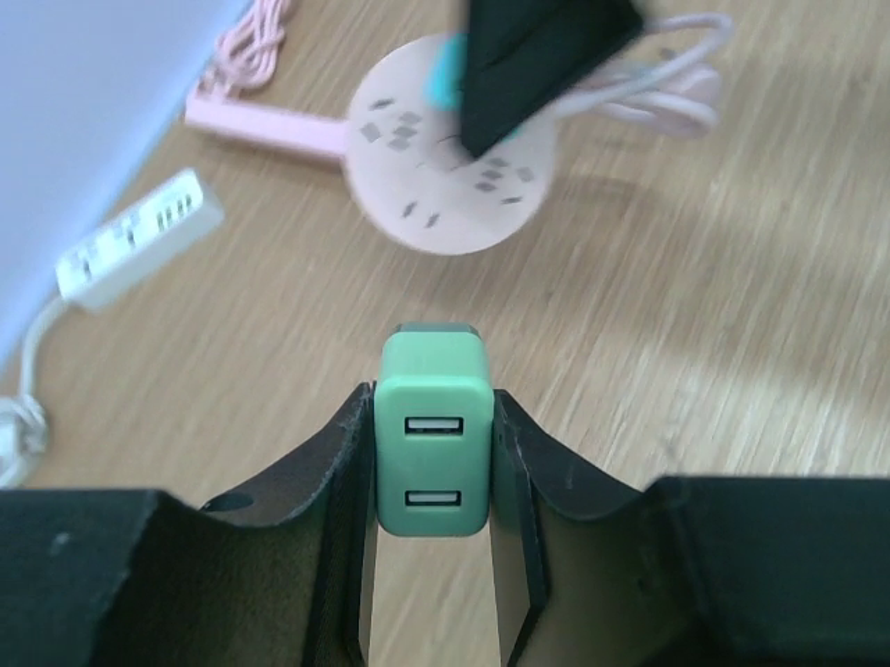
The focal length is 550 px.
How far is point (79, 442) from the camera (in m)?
0.452
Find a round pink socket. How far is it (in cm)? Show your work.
Pixel: (440, 202)
Endpoints: (357, 89), (526, 220)
Size in the image = √((526 - 357)² + (220 - 89)²) = 214 px
Physical size ≈ 9.6 cm
Depth = focal length × physical size / size in the image = 550 × 9.6 / 214 = 24.7 cm
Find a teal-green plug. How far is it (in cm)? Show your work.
Pixel: (434, 395)
Endpoints: (376, 430), (491, 430)
Size in the image = 491 - 376 = 115 px
Physical size ≈ 2.5 cm
Depth = focal length × physical size / size in the image = 550 × 2.5 / 115 = 12.0 cm
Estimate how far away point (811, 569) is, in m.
0.032
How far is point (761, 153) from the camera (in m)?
0.371
